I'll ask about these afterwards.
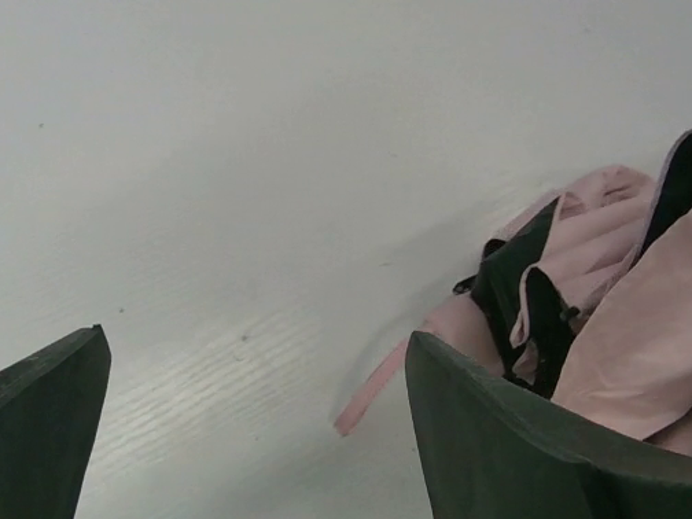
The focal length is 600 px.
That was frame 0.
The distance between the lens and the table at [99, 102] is 35 cm.
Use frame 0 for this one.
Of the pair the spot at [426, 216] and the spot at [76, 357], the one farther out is the spot at [426, 216].
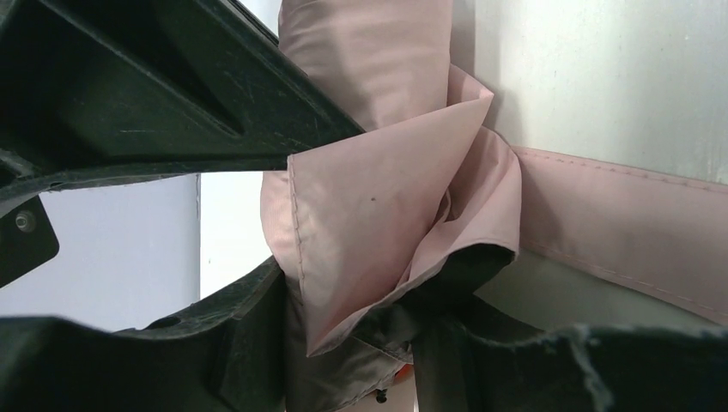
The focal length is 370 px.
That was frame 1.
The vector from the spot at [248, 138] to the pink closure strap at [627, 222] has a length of 10 cm.
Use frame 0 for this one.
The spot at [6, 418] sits 9 cm from the camera.
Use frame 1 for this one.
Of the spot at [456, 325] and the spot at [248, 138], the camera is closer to the spot at [456, 325].
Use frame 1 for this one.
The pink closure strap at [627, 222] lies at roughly 9 cm from the camera.
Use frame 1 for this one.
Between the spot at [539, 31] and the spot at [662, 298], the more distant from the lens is the spot at [539, 31].
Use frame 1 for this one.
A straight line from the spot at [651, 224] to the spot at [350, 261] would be 7 cm long.
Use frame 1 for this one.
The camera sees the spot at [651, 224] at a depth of 9 cm.
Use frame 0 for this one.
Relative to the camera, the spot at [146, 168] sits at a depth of 34 cm.
